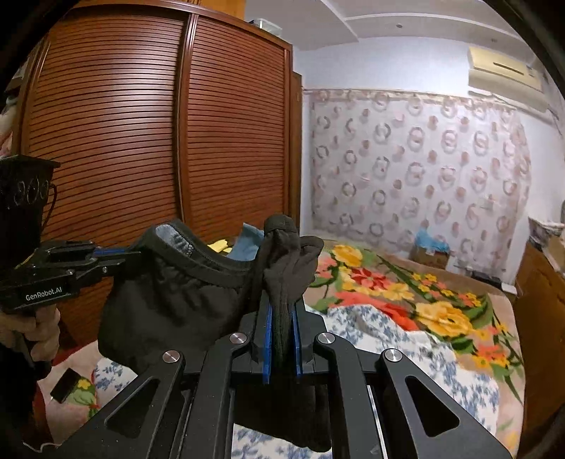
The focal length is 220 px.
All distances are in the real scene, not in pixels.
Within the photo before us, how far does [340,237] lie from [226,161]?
5.280ft

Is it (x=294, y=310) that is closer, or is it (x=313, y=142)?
(x=294, y=310)

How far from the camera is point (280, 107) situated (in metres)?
1.12

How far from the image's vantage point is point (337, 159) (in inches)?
81.39

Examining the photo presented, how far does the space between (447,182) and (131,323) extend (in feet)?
6.88

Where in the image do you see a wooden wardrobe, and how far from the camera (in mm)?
(159, 141), 680 mm

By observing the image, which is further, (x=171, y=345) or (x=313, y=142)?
(x=313, y=142)

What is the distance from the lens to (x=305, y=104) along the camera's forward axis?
208.6 centimetres

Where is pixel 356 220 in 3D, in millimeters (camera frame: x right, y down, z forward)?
(770, -258, 2110)

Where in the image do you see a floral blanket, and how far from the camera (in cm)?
[381, 282], 101.9 cm

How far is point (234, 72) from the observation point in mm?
817

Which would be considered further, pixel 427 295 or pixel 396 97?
pixel 396 97

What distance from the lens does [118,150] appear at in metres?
0.57

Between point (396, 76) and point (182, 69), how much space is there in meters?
1.85

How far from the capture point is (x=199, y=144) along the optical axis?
818 mm

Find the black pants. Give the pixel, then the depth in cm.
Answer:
(169, 303), 15.5 cm

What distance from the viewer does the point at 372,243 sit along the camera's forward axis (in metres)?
2.05

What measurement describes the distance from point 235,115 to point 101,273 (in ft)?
3.24

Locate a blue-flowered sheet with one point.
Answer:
[405,346]

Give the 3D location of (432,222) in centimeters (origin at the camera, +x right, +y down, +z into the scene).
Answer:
(133.7, -21.1, 162.2)

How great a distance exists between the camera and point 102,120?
48.2 centimetres
